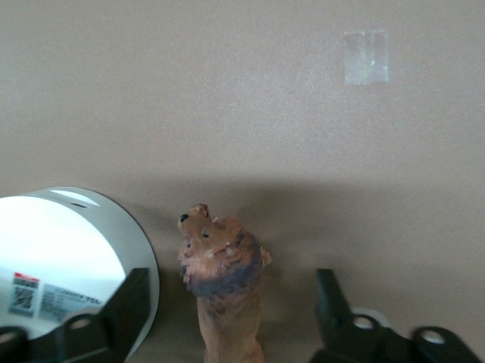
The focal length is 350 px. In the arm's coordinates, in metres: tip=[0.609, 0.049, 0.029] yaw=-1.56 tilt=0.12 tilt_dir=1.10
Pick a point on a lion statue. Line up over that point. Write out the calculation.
Lion statue: at (223, 276)
Where the gripper would land: (232, 282)
Gap right in the picture: about 0.002 m
Gap up in the picture: about 0.015 m
Picture right, in the arm's axes = (cos(yaw), sin(yaw)) = (cos(-1.56), sin(-1.56)) = (0.011, -1.000)
Picture up, in the arm's axes = (-sin(yaw), cos(yaw)) = (1.000, 0.011)
Move = gap right * picture right + gap up * picture up = 0.002 * (0.011, -1.000) + 0.015 * (1.000, 0.011) = (0.015, -0.002) m
Goal = tip + move = (0.609, 0.049) + (0.015, -0.002) = (0.624, 0.047) m
Length of the move = sqrt(0.015^2 + (-0.002)^2) = 0.015 m
Lined up before moving (within 0.02 m)? 0.015 < 0.02, so yes
